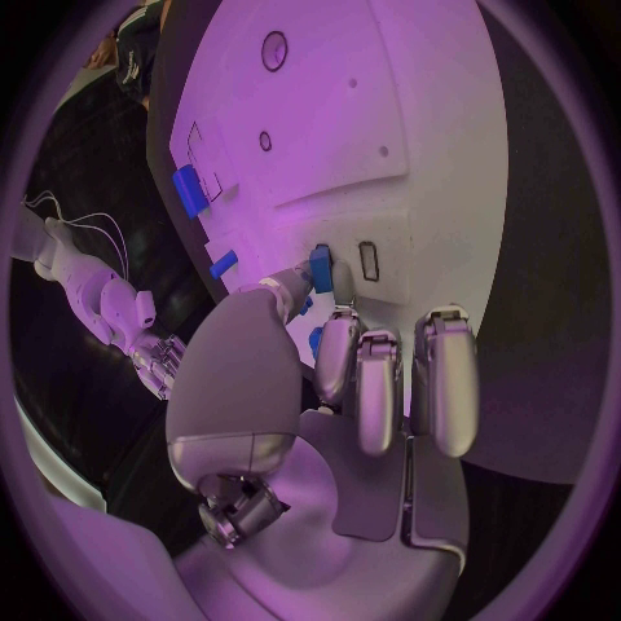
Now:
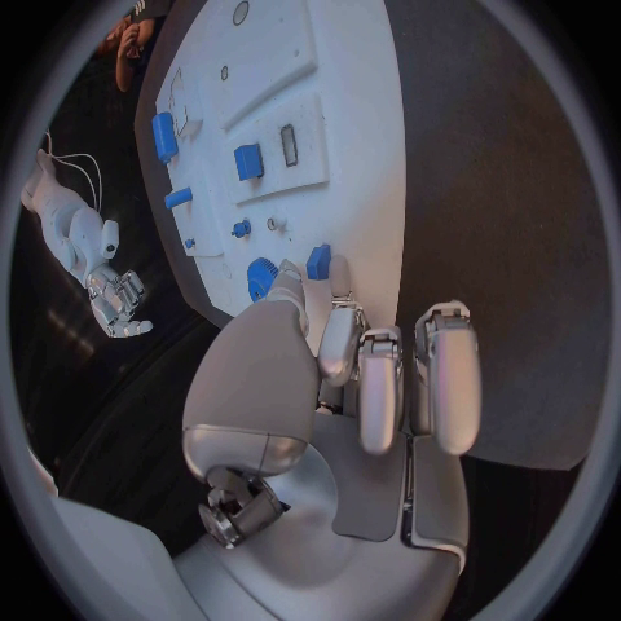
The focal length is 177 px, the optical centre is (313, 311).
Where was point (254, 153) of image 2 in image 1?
[323, 247]
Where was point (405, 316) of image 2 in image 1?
hidden
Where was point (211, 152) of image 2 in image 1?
[257, 221]
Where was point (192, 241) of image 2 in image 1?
hidden
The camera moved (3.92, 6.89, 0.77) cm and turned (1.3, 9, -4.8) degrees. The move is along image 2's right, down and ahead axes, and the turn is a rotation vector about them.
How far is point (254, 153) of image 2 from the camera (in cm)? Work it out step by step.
Same point in image 1: (323, 247)
Lens distortion: too large to triangulate
Depth by eye ≈ 11.7 cm
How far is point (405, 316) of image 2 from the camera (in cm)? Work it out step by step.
Same point in image 1: hidden, so can't triangulate
Depth by eye ≈ 13.7 cm
